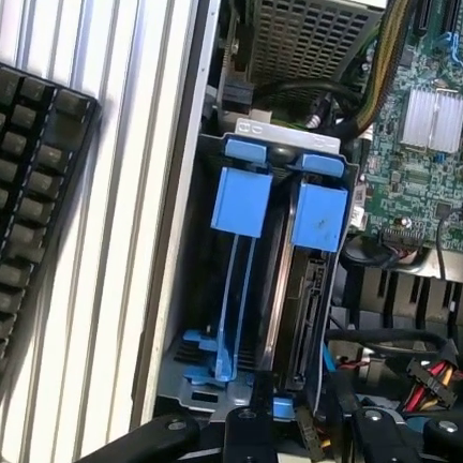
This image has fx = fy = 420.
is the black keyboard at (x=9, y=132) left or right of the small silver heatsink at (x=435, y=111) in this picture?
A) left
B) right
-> A
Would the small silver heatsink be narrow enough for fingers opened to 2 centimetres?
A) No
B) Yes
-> A
